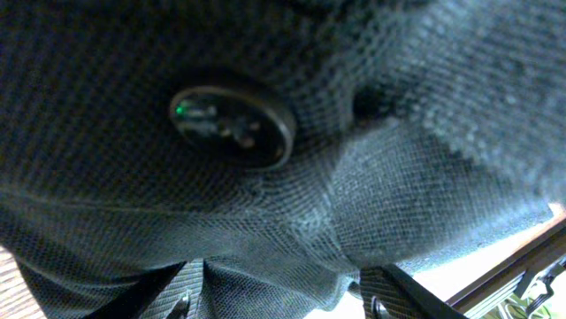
[request] Q: distance between the spot at x=407, y=141 and the spot at x=122, y=18, in millimetres? Roughly is fine. Format: JSON
[reply] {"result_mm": 63}
[request] What's the depth of the spot at x=230, y=195 in this frame, in millimetres? Roughly is fine. Format: JSON
[reply] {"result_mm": 69}
[request] Less than 130 millimetres from the camera: is that where the spot at x=286, y=150 is? Format: JSON
[reply] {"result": true}
